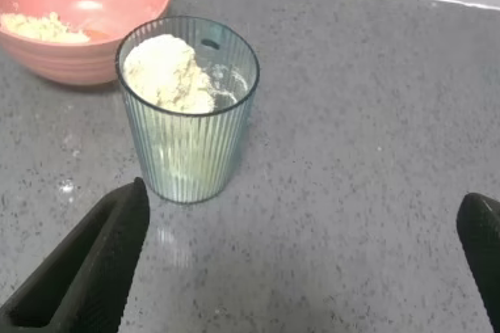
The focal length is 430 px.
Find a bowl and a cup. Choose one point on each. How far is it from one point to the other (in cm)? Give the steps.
Bowl: pixel (66, 19), depth ≈ 38.3 cm
Cup: pixel (189, 125), depth ≈ 24.2 cm
Difference across the image ≈ 18.8 cm
Depth difference = 38.3 - 24.2 = 14.1 cm
Total distance = sqrt(difference across the image^2 + depth difference^2) = sqrt(18.8^2 + 14.1^2) = 23.5 cm
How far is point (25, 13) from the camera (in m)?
0.357
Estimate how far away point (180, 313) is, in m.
0.287
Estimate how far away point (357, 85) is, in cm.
42.7
